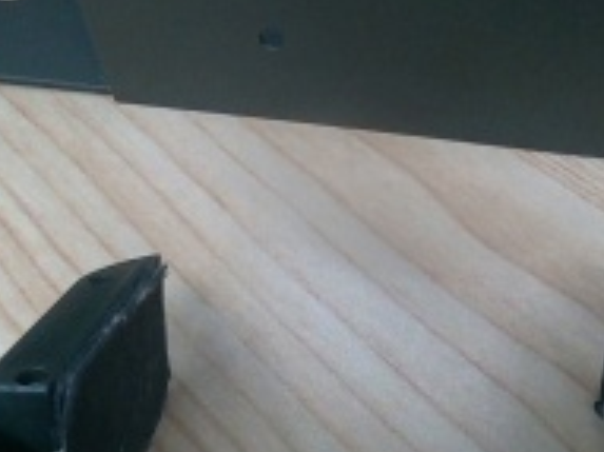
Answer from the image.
(1) What is the distance between the camera and the tray wall at (x=409, y=39)?
Solution: about 11.4 centimetres
(2) The spot at pixel (x=346, y=143) — depth?
Solution: about 13.1 centimetres
(3) Distance of the spot at pixel (x=551, y=210) relative to the tray wall at (x=409, y=39)?
Solution: about 3.9 centimetres
(4) Depth estimate for the spot at pixel (x=415, y=276), please.
Solution: about 11.5 centimetres
(5) What distance separates the spot at pixel (x=520, y=216) from the camera?
Solution: about 12.1 centimetres
(6) What depth would a depth sensor at the camera report for the spot at pixel (x=219, y=137)?
Solution: about 13.3 centimetres
